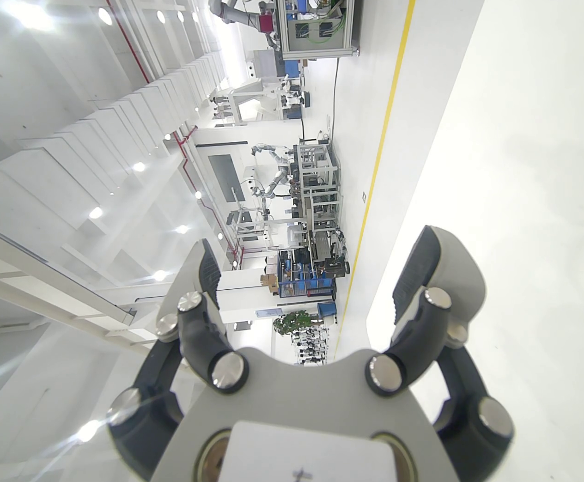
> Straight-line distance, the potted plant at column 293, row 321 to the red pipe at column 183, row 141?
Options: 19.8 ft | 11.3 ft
19.8 ft
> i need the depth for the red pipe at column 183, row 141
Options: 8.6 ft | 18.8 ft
18.8 ft
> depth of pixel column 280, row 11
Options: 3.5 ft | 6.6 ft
6.6 ft
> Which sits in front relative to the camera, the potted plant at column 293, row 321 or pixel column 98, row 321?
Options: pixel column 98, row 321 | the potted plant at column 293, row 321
pixel column 98, row 321
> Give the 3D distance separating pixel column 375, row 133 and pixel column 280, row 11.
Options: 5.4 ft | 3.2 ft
5.4 ft
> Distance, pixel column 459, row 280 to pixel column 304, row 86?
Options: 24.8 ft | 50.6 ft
24.8 ft
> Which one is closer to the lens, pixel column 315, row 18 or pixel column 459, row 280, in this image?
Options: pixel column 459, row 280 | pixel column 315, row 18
pixel column 459, row 280
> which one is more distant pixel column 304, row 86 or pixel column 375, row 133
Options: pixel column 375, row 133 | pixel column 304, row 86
pixel column 304, row 86
